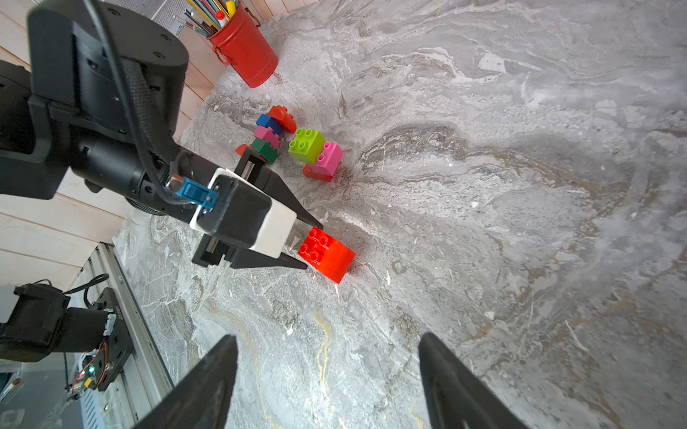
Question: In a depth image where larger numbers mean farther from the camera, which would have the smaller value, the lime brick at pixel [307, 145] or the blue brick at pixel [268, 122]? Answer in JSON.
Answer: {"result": "the lime brick"}

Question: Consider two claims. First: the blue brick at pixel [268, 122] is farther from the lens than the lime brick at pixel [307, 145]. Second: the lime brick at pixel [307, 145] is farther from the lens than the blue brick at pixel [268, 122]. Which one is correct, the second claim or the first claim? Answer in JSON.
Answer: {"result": "the first claim"}

